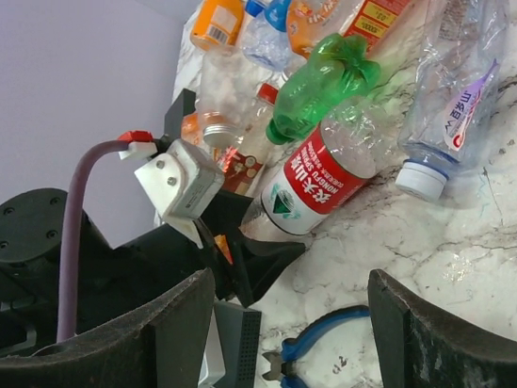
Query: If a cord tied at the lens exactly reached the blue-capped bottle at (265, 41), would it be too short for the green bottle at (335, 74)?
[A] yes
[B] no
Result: B
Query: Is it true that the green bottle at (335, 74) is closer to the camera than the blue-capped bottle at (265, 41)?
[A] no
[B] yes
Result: B
